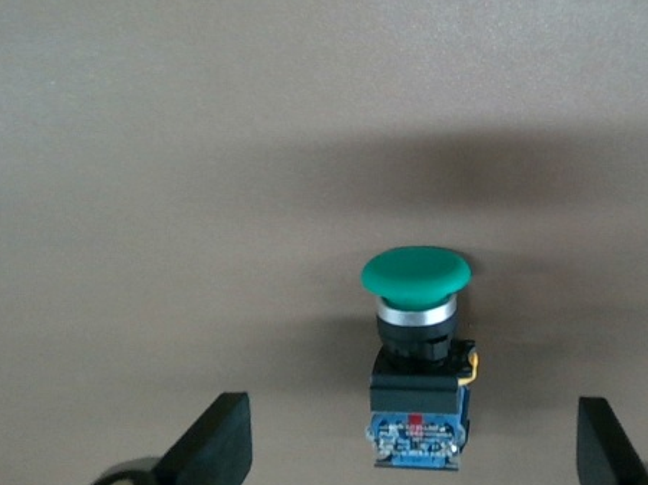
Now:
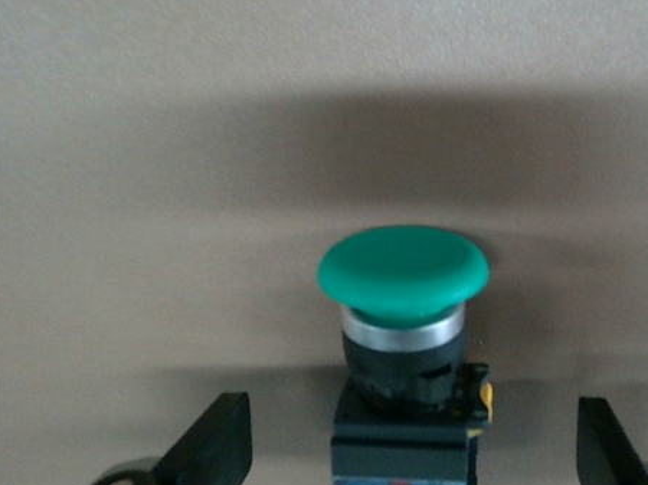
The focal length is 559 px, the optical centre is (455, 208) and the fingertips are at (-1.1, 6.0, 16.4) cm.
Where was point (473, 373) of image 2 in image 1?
[464, 346]
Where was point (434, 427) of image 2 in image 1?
[437, 377]
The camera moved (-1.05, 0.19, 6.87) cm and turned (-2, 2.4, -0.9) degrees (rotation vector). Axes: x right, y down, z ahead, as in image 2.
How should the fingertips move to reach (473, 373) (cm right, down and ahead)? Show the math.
Match in image 1: (464, 346)
Lens distortion: small
Without the rotation = (464, 346) rotated by (2, -2.4, 0.9) degrees = (439, 325)
Disparity in y = 325 - 373 = -48 px
Pixels from centre = 325 - 208 = 117 px
Depth = (focal length * move down - pixels from centre * move ahead) / disparity = (559 * 0.19 - 117 * 6.87) / (-48) = (106.21 - 803.79) / (-48) = -697.58 / (-48) = 14.5 cm
Right of the camera = (x - centre x) * depth / focal length = (473 - 455) * 14.5 / 559 = 0.5 cm
Down from the camera = (y - centre y) * depth / focal length = (373 - 208) * 14.5 / 559 = 4.3 cm
From the fingertips = (right, down, depth) - fingertips = (0.5, 4.3, 14.5) - (-1.1, 6.0, 16.4) = (1.6, -1.7, -1.9) cm
Would the fingertips close on that exact spot? no
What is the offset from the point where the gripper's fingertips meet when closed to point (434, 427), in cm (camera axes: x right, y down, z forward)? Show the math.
Match in image 1: (437, 377)
Lens distortion: small
Without the rotation = (437, 377) rotated by (2, -2.4, 0.9) degrees = (411, 356)
Disparity in y = 356 - 427 = -71 px
Pixels from centre = 356 - 208 = 148 px
Depth = (focal length * move down - pixels from centre * move ahead) / disparity = (559 * 0.19 - 148 * 6.87) / (-71) = (106.21 - 1016.76) / (-71) = -910.55 / (-71) = 12.8 cm
Right of the camera = (x - centre x) * depth / focal length = (434 - 455) * 12.8 / 559 = -0.5 cm
Down from the camera = (y - centre y) * depth / focal length = (427 - 208) * 12.8 / 559 = 5.0 cm
From the fingertips = (right, down, depth) - fingertips = (-0.5, 5.0, 12.8) - (-1.1, 6.0, 16.4) = (0.6, -1.0, -3.6) cm
Would the fingertips close on that exact spot? maybe
